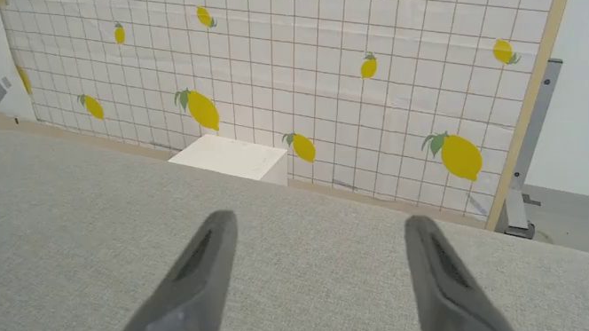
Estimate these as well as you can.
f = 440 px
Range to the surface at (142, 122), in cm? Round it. 115 centimetres
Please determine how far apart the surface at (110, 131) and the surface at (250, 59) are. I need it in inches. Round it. 20 inches
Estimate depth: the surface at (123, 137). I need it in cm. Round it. 120 centimetres
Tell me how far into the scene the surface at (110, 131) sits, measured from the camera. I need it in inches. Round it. 48 inches
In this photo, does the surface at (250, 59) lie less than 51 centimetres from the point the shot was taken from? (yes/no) No
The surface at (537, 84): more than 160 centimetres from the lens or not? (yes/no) No
